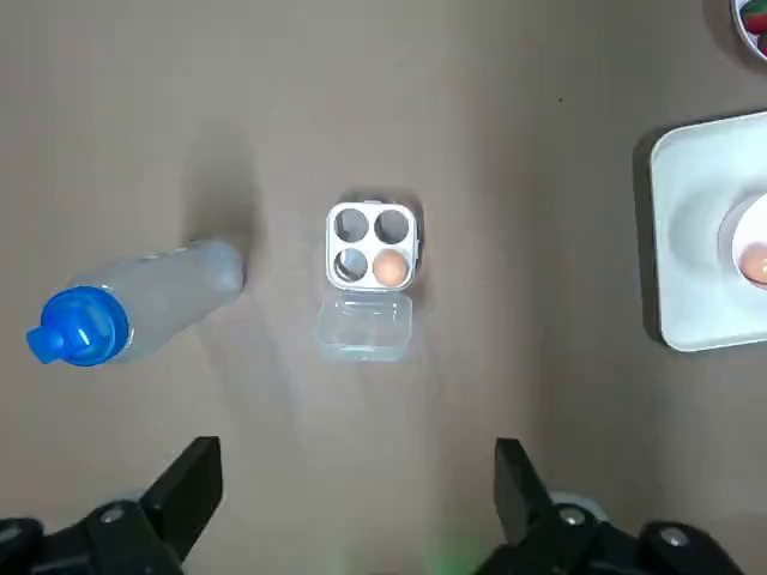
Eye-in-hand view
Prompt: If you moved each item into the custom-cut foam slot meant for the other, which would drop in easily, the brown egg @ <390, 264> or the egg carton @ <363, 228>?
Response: the brown egg

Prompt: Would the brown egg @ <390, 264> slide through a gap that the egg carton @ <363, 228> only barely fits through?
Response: yes

